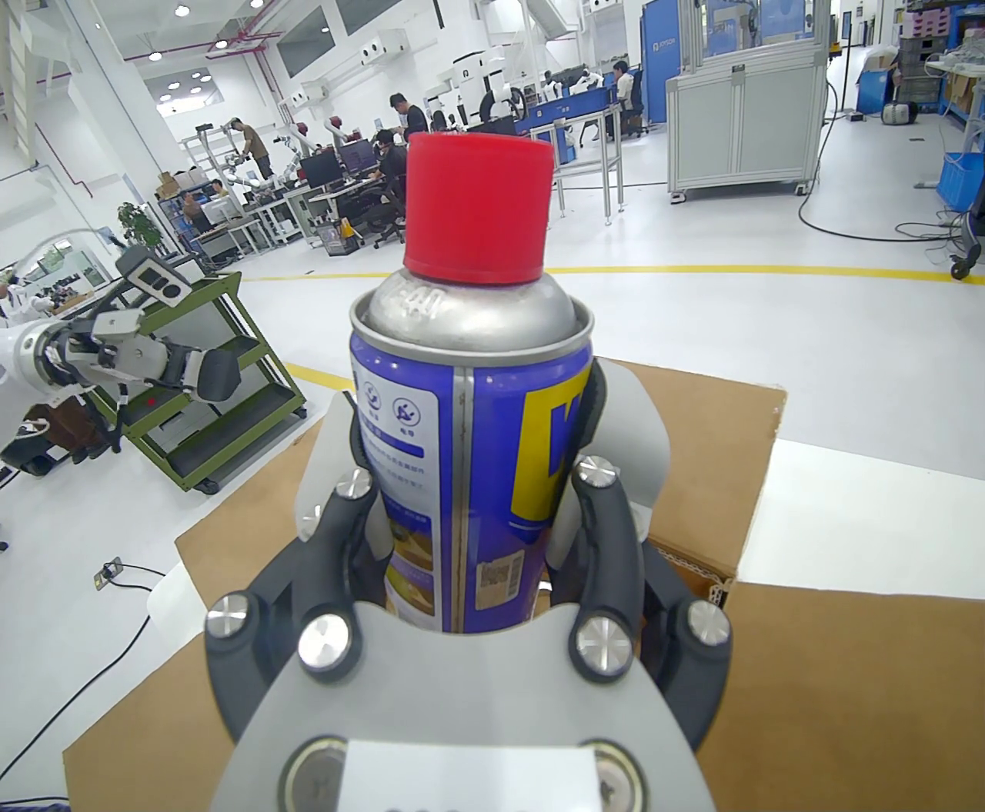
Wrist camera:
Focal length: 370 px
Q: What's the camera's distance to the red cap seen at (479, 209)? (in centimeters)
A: 7.3cm
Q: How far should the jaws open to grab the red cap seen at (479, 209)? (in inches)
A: 1.2in
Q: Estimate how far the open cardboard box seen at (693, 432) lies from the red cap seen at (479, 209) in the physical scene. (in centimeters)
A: 23.4cm
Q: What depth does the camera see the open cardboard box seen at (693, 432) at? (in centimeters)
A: 24.4cm
